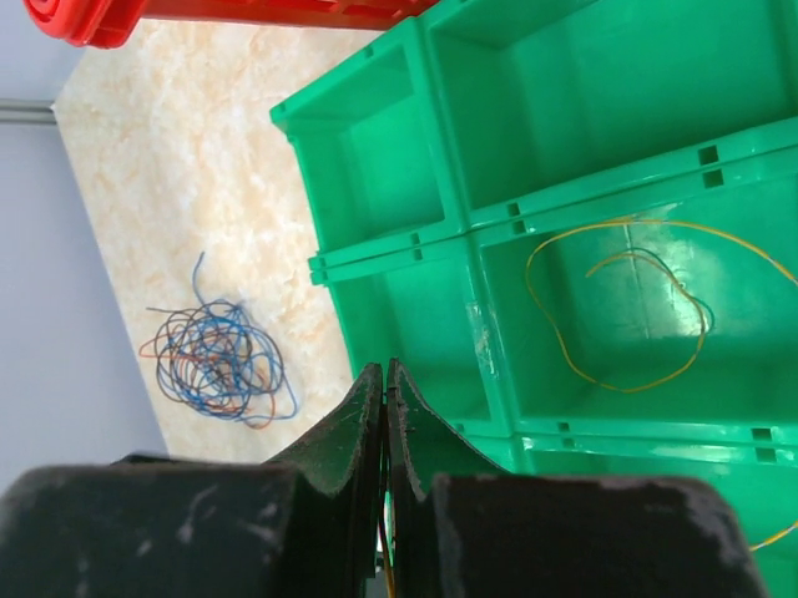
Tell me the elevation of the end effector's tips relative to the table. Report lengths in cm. 21.4
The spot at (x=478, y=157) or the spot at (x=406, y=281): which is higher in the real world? spot at (x=478, y=157)
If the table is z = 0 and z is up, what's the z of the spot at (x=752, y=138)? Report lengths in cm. 7.8
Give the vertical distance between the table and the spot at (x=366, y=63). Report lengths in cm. 8.2
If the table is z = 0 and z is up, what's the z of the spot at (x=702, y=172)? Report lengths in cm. 7.8
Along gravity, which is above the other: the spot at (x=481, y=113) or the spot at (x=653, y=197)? spot at (x=653, y=197)
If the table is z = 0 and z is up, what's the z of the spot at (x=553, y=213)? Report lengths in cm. 7.7
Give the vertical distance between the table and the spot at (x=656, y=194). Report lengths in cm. 7.8
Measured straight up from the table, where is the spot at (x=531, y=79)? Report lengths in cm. 0.0
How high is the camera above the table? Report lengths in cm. 31.9
